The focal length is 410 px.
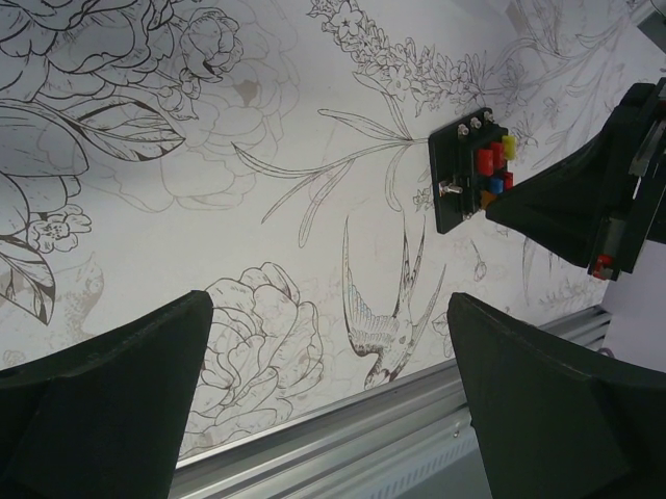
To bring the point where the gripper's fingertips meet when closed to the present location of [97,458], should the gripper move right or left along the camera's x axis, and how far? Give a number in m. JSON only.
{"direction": "left", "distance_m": 0.041}

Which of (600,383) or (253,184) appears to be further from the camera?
(253,184)

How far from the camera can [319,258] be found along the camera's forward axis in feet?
0.89

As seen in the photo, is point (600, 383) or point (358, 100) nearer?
point (600, 383)

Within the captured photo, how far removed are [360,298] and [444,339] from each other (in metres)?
0.14

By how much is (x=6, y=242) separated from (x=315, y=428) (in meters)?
0.25

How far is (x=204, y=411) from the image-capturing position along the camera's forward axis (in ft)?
0.84

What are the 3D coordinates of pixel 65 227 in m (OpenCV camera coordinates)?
(-0.119, -0.011, 0.179)

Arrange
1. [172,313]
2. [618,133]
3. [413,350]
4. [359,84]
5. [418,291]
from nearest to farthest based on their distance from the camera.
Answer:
[172,313]
[618,133]
[359,84]
[418,291]
[413,350]

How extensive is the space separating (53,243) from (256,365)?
141 millimetres

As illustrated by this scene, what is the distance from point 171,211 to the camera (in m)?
0.20

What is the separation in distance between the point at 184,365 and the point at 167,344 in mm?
16

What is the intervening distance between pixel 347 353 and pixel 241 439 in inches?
3.85

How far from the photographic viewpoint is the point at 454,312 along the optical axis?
0.475 ft

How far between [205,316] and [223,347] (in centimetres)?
11.3

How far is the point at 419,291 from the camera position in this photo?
352 millimetres

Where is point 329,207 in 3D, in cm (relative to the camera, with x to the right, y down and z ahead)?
(-0.3, -2.8, 26.3)

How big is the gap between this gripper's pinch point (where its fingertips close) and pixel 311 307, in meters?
0.13

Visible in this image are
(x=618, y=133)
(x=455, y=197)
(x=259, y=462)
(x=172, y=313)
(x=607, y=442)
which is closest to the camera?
(x=607, y=442)

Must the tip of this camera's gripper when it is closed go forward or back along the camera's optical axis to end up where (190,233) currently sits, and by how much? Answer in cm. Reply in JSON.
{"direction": "forward", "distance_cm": 6.4}

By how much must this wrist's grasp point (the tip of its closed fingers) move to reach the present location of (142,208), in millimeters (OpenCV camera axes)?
(-86, -38, 46)

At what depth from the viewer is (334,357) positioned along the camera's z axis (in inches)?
12.33

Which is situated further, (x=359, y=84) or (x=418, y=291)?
(x=418, y=291)

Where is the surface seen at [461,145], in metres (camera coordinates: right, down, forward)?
(0.097, -0.080, 0.307)

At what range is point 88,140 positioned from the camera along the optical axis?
17.4cm

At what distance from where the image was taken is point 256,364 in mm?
269

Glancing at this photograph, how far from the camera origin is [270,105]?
0.713 ft
